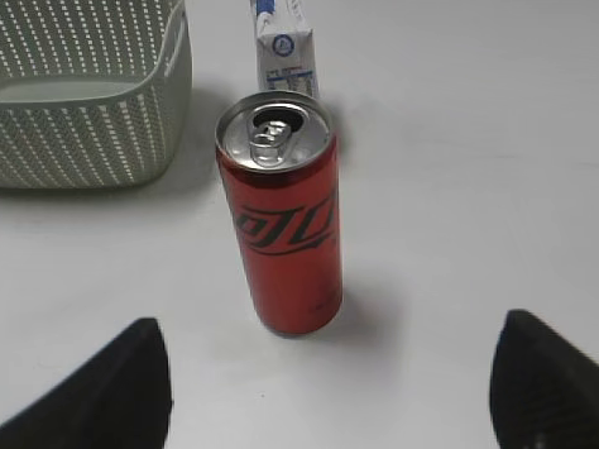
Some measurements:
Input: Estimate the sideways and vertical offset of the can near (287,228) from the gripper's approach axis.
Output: 18 mm left and 41 mm down
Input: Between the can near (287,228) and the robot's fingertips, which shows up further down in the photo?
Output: the robot's fingertips
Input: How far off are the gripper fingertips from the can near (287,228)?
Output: 167 mm
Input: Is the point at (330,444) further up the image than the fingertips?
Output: no
